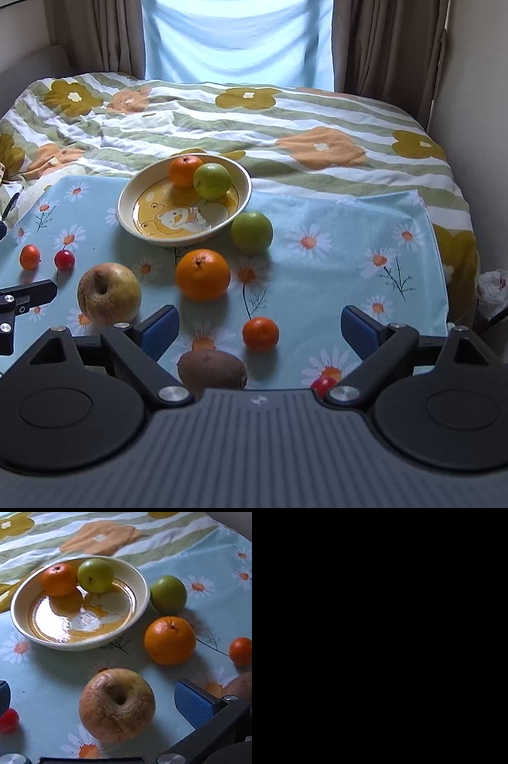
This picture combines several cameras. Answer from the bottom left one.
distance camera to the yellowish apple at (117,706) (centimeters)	23.4
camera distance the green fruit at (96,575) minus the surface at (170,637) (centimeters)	8.7
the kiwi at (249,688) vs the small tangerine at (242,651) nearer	kiwi
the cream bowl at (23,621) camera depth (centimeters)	36.5
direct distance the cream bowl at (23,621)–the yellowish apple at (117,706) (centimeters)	20.8
